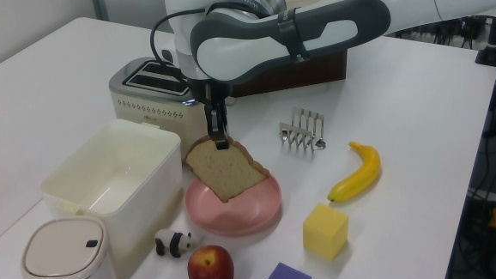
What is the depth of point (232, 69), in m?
0.67
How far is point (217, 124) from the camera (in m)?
0.86
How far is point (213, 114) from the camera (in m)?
0.87
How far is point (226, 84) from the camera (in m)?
0.85
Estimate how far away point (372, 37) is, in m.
0.62
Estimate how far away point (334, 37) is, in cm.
62.0
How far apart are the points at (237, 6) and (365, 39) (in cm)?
17.5
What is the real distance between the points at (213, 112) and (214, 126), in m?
0.02
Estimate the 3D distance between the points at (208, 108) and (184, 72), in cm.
7.6
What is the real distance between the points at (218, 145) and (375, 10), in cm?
43.7
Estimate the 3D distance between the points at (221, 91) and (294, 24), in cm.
25.7
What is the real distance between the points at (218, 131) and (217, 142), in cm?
7.8
